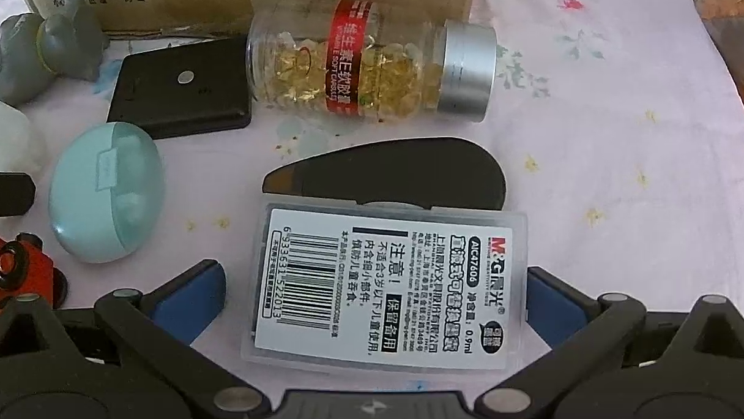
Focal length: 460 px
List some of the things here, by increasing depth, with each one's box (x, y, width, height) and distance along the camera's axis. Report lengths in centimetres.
1. light blue oval case: [48, 123, 117, 140], 14.2 cm
2. black oblong object: [262, 137, 244, 73], 16.3 cm
3. black square case: [108, 36, 143, 104], 18.8 cm

